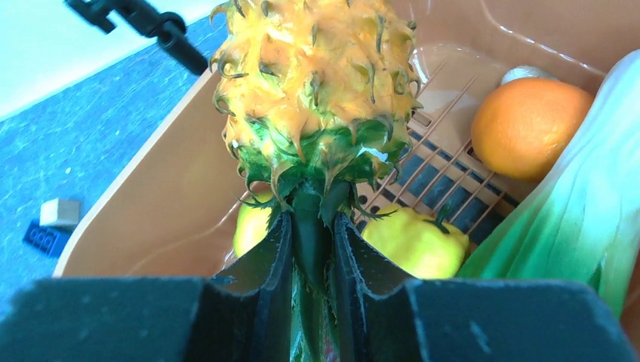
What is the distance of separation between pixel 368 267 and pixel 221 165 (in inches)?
7.37

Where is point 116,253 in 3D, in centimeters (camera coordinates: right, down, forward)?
(-13.8, 4.9, 22.2)

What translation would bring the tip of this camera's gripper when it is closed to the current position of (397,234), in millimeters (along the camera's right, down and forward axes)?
(53, 17, 64)

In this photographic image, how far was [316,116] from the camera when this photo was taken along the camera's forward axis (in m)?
0.10

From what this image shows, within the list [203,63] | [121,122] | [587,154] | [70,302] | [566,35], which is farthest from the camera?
[121,122]

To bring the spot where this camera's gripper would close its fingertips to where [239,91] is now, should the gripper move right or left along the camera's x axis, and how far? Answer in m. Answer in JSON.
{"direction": "left", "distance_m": 0.025}

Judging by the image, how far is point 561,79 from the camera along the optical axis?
237 millimetres

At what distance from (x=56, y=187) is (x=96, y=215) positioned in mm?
366

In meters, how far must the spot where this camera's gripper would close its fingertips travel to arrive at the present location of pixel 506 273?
0.11

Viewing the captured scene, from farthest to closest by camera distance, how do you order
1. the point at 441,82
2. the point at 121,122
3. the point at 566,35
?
the point at 121,122, the point at 441,82, the point at 566,35

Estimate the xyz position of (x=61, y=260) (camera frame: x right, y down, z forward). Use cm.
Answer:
(-15.8, 4.8, 19.8)

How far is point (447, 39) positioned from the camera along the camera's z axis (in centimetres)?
29.0

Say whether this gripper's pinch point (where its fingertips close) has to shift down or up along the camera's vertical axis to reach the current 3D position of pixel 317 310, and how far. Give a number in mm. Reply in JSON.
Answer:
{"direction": "down", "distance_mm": 31}

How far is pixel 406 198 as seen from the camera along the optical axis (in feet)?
0.90

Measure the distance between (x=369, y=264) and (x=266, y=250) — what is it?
1.25 inches

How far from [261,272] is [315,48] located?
70mm

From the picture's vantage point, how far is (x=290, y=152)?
0.356ft

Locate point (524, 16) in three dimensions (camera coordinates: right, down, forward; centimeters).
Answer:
(14.3, -11.6, 22.5)

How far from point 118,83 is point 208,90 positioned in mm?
377

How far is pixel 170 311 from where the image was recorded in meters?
0.03

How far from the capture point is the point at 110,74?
497 mm

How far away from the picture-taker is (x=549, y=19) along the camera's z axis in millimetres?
213

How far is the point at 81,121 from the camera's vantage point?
490 millimetres

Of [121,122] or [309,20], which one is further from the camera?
[121,122]

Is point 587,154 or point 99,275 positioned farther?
point 99,275

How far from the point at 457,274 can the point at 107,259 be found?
229 mm

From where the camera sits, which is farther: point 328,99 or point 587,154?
point 587,154
